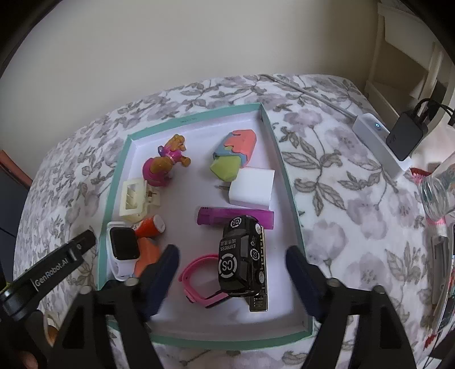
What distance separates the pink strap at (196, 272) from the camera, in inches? About 6.6 inches.
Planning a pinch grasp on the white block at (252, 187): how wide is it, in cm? About 4.2 centimeters.
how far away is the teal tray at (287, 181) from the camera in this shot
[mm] About 168 millimeters.
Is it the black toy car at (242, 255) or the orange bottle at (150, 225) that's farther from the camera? The orange bottle.
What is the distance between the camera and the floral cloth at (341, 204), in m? About 0.176 meters.
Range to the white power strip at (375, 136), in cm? About 18.0 centimeters.
